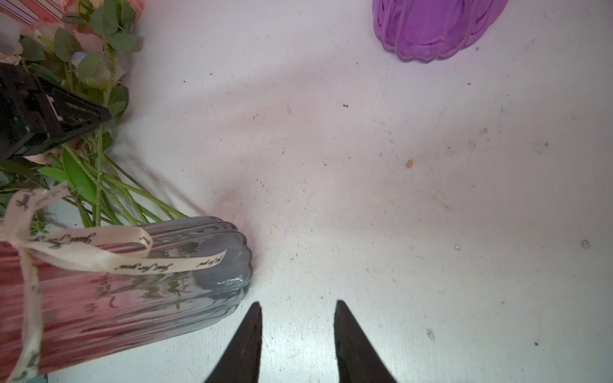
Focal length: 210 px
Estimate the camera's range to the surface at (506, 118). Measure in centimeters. approximately 18.1 centimeters
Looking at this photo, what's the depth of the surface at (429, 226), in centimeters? approximately 18.8 centimeters
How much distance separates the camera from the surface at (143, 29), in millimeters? approximately 390 millimeters
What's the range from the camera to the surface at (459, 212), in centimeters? approximately 18.2 centimeters
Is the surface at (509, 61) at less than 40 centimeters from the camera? yes
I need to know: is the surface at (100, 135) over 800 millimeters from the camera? no
